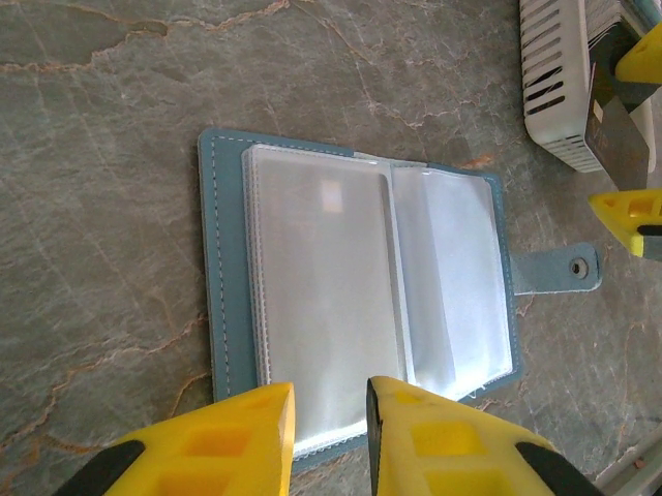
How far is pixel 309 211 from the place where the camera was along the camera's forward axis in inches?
5.22

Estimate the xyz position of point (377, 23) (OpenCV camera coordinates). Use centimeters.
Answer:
(2.3, -10.1, 18.1)

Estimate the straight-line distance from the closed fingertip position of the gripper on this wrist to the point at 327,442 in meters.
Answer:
0.039

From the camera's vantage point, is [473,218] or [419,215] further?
[473,218]

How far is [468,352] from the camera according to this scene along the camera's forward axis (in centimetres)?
17.0

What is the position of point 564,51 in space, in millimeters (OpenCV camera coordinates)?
(137, -114, 231)

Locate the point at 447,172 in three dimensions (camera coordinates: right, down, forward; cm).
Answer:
(5.3, -3.4, 17.8)

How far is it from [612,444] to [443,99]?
0.249m

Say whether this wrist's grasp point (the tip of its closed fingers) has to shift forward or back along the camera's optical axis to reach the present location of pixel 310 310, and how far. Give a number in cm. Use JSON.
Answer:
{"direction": "forward", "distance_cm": 3.4}

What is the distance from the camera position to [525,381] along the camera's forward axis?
0.213 m

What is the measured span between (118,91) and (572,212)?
0.923ft

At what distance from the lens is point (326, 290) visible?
132 millimetres

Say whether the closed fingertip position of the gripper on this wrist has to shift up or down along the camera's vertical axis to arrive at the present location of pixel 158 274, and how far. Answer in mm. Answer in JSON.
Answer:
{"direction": "up", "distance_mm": 28}

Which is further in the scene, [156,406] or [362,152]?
[362,152]

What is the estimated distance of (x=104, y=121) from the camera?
0.108 metres

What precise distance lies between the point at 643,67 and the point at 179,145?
0.256 m

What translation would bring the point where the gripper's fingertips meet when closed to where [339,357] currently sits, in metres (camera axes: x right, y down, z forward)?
(0.003, 0.000, 0.038)

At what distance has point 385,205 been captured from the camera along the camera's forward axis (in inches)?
6.01

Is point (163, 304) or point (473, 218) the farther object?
point (473, 218)

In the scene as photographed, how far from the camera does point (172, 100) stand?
0.120 metres

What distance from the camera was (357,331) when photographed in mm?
137

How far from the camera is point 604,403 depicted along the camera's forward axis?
0.871 feet

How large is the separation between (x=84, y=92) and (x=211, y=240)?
5.1 cm

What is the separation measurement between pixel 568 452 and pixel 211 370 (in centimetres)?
22.1

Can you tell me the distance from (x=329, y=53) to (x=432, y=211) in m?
0.076

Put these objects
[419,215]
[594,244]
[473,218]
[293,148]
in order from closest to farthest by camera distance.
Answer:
[293,148], [419,215], [473,218], [594,244]

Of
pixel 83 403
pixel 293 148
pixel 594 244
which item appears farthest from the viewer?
pixel 594 244
